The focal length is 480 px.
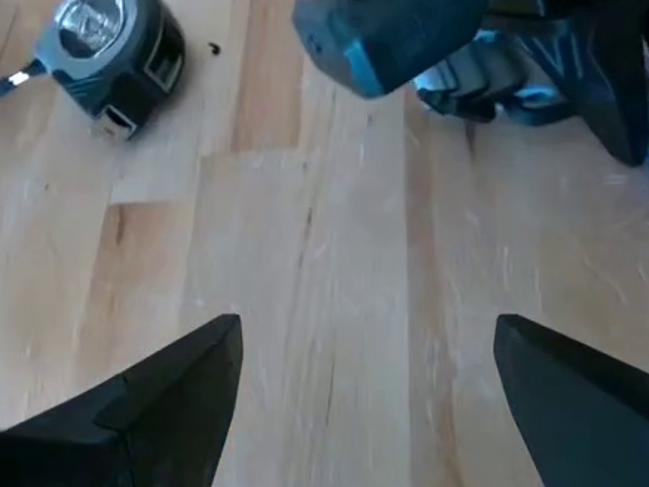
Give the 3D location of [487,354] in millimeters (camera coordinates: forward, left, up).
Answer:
(155, -53, -36)

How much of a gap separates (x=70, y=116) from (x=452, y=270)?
197mm

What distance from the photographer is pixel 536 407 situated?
0.09m

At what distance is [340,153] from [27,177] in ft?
0.50

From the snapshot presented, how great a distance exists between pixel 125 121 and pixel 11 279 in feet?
0.28

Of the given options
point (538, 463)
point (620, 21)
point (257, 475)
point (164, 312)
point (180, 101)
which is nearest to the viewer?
point (538, 463)

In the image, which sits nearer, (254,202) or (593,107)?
(593,107)

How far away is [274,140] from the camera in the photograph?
204mm

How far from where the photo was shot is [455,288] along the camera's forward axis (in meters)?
0.16

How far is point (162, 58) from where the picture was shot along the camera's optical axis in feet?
0.68

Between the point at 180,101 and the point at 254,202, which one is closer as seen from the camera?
the point at 254,202

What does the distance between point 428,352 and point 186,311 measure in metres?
0.09

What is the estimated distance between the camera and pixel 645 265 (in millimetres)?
153

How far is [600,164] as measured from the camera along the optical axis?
16.8 cm

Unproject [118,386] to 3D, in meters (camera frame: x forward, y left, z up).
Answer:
(0.069, 0.030, -0.021)

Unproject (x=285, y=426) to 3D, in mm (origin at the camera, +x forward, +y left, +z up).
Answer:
(161, 13, -62)

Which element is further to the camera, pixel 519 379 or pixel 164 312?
pixel 164 312

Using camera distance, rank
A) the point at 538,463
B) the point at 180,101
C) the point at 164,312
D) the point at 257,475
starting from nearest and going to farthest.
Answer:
the point at 538,463
the point at 257,475
the point at 164,312
the point at 180,101

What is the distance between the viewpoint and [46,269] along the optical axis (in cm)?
20.8

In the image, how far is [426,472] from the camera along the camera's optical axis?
14.6 cm

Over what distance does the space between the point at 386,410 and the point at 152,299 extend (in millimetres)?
101

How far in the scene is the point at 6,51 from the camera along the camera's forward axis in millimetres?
268

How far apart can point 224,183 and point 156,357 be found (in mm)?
130
